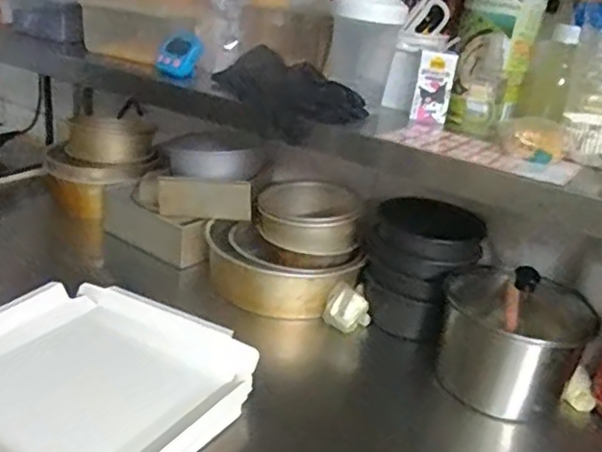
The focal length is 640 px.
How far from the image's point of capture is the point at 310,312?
93.3 centimetres

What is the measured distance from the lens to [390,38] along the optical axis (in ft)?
2.672

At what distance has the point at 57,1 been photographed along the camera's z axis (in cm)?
102.5

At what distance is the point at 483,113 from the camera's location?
2.624 feet

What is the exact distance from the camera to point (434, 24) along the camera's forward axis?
82.5 centimetres

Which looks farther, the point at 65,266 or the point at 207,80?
the point at 65,266

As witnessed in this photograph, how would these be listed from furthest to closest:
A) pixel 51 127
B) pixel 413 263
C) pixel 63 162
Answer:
pixel 51 127 → pixel 63 162 → pixel 413 263

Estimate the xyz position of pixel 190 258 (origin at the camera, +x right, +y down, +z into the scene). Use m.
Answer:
(-0.179, 0.052, 1.036)

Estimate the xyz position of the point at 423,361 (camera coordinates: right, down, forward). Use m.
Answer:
(0.168, 0.185, 0.873)

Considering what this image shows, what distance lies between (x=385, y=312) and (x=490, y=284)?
0.160 meters

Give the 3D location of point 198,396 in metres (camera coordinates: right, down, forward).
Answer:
(-0.115, 0.192, 0.718)

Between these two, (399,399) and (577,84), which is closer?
(577,84)

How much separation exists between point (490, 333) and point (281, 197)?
42.5cm

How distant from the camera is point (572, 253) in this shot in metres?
0.896

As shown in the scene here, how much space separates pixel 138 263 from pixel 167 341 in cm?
35.3

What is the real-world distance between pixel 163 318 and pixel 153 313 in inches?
0.64

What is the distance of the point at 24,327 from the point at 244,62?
44.8cm

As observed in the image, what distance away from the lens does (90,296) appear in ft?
2.802

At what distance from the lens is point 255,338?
3.143 ft

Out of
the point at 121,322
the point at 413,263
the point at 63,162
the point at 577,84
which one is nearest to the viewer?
the point at 577,84

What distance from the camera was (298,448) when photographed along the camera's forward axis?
93.5cm

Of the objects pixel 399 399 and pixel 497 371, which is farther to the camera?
pixel 399 399
